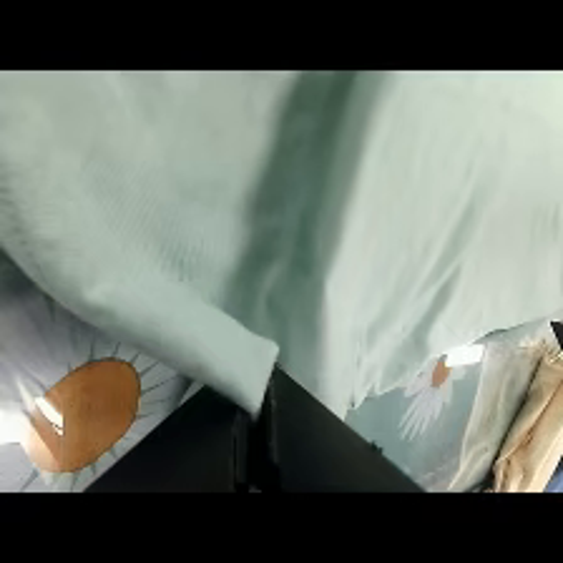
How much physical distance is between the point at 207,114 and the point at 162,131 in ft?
0.053

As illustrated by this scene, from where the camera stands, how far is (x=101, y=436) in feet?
0.622

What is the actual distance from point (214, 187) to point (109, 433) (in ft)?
0.278

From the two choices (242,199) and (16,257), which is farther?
(242,199)

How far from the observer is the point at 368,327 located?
11.37 inches

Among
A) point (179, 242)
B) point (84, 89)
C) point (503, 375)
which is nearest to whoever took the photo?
point (84, 89)

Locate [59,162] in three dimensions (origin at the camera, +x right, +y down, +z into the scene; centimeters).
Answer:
(-4.7, -3.0, 14.0)

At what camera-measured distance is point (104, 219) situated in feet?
0.505

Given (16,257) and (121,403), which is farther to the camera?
(121,403)

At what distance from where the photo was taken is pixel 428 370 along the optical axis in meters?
0.411

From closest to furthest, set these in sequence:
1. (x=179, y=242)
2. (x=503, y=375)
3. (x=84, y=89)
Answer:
(x=84, y=89) < (x=179, y=242) < (x=503, y=375)

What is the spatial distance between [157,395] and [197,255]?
0.052 meters

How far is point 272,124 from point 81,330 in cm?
8.6

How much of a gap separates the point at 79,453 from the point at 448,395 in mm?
356

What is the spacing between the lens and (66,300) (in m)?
0.148

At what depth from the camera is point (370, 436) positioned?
1.236 feet

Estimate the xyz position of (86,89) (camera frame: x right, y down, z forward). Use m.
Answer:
(-0.040, -0.046, 0.138)

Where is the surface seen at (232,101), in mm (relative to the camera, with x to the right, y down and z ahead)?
(-9, -55, 173)

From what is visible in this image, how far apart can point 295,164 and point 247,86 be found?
0.119 ft

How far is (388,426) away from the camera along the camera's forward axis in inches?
15.49

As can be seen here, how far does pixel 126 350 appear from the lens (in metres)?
0.184

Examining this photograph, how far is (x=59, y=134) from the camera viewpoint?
5.40 inches

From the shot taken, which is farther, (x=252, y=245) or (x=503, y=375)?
(x=503, y=375)
